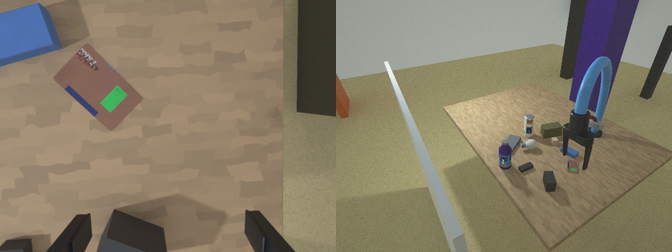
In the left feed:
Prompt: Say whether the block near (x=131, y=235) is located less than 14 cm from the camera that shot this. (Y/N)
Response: N

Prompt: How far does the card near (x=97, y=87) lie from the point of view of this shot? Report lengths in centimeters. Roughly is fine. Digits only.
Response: 26

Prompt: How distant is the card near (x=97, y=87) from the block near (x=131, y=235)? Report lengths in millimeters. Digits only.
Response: 166

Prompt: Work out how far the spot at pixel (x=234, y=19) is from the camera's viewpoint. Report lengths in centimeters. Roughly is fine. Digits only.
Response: 26

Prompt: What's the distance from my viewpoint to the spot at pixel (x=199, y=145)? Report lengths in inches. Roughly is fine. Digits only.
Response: 11

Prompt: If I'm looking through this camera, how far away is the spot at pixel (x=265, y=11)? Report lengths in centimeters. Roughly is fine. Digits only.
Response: 27

